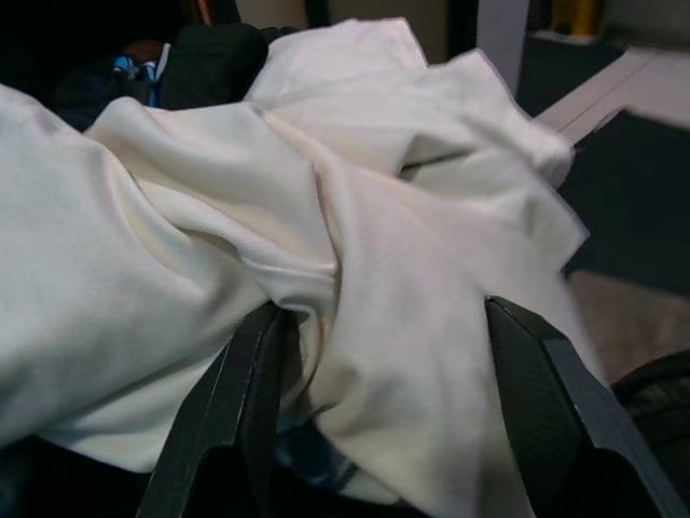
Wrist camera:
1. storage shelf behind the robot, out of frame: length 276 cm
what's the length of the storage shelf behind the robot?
The storage shelf is 276 cm long.
2. the depth at the white cloth @ (357, 215)? Answer in inches. Format: JSON
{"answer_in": 4.0}
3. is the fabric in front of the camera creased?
Yes, it has plenty of folds and creases.
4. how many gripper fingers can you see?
two
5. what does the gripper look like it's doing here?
handling a piece of fabric
